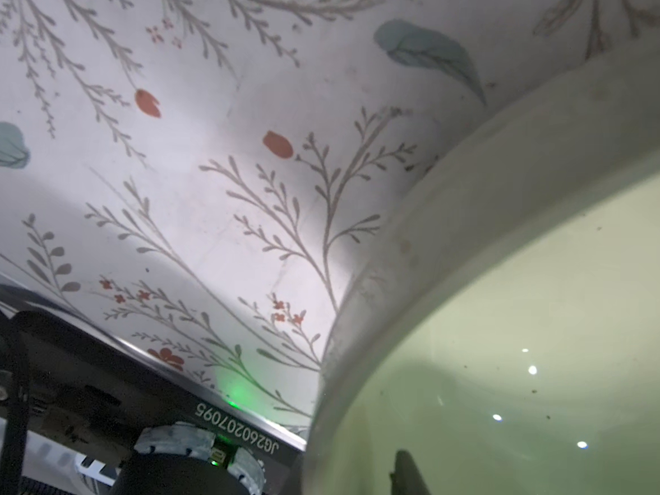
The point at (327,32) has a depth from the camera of 3.7 inches.
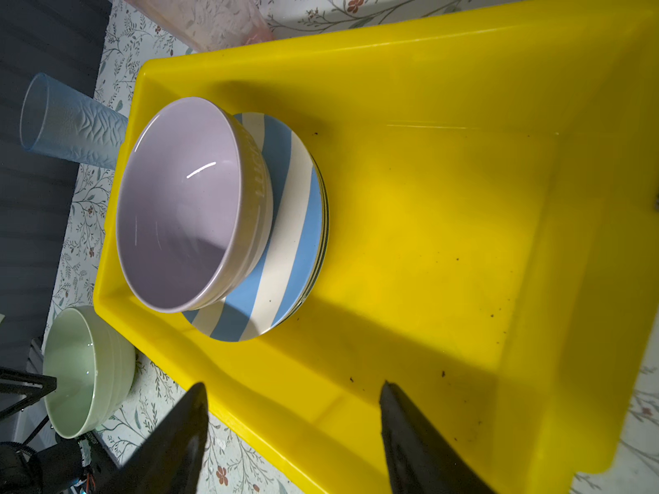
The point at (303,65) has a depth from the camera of 7.1 inches.
